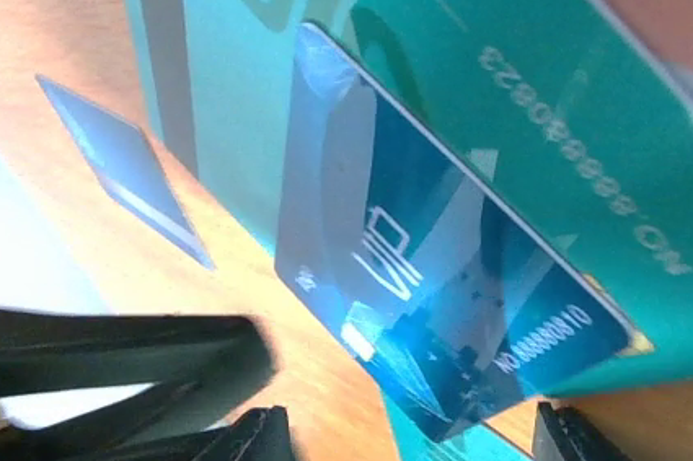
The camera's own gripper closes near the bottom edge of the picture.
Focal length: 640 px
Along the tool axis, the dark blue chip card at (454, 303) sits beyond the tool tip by 0.01m.
